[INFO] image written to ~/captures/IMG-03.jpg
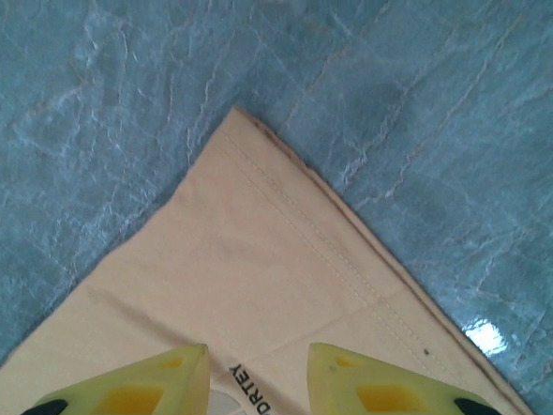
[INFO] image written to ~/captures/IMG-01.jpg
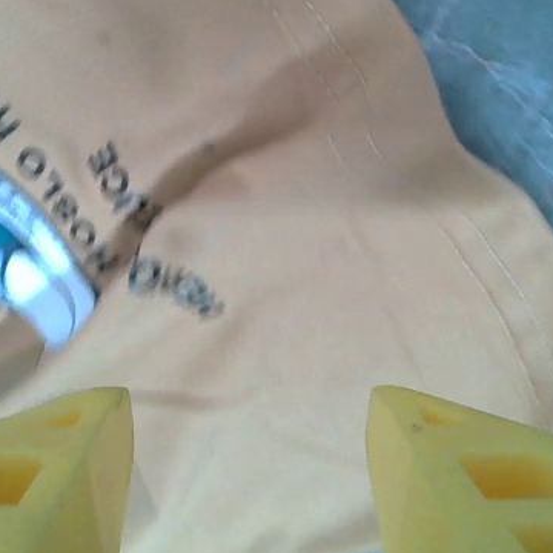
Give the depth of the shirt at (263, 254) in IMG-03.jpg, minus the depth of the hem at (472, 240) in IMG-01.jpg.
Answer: 3.5 centimetres.
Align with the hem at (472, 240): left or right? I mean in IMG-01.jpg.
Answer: Right.
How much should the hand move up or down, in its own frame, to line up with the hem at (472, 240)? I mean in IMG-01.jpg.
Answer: Up by 0.7 centimetres.
